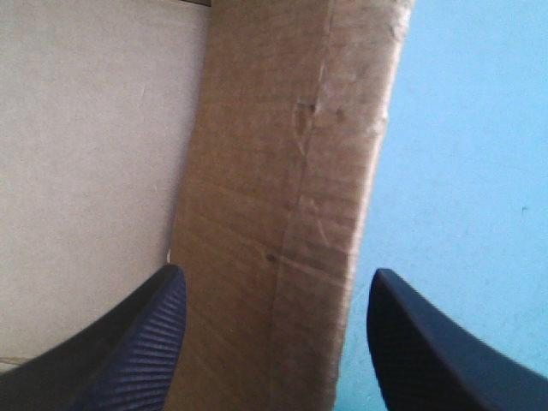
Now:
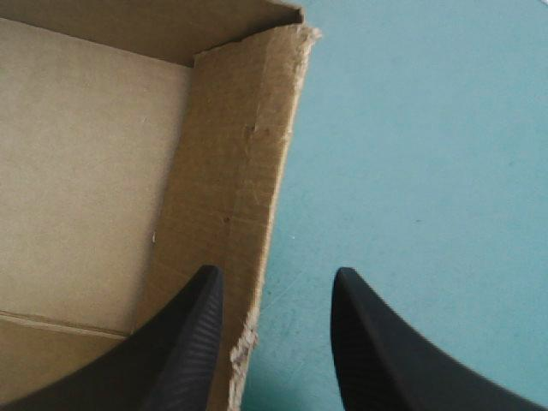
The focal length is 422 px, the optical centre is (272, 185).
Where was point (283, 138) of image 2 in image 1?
[373, 128]
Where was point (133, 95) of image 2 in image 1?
[125, 53]
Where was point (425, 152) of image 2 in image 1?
[540, 112]
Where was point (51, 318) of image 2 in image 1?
hidden
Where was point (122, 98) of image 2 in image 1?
[111, 58]
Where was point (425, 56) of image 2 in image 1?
out of view
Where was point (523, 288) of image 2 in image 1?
out of view
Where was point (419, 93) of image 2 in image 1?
[530, 26]
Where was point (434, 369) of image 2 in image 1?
on the gripper
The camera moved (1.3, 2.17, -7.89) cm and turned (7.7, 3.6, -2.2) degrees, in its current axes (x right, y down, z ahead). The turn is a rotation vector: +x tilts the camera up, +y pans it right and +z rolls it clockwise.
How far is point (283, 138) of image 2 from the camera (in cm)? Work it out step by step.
In image 1: (373, 128)
Lens distortion: small
Corrected for the turn = (373, 128) rotated by (-7.7, -3.6, 2.2) degrees = (346, 189)
Shift in x = 346 - 283 = 63 px
Pixels from centre = 346 - 272 = 74 px
Depth = (focal length * move right - pixels from centre * move ahead) / shift = (422 * 1.3 - 74 * (-7.89)) / 63 = (548.6 - (-583.86)) / 63 = 1132.46 / 63 = 18.0 cm
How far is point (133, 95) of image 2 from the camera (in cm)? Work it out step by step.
In image 1: (125, 53)
Lens distortion: small
Corrected for the turn = (125, 53) rotated by (-7.7, -3.6, 2.2) degrees = (104, 105)
Shift in x = 104 - 133 = -29 px
Pixels from centre = 104 - 272 = -168 px
Depth = (focal length * move right - pixels from centre * move ahead) / shift = (422 * 1.3 - (-168) * (-7.89)) / (-29) = (548.6 - 1325.52) / (-29) = -776.92 / (-29) = 26.8 cm
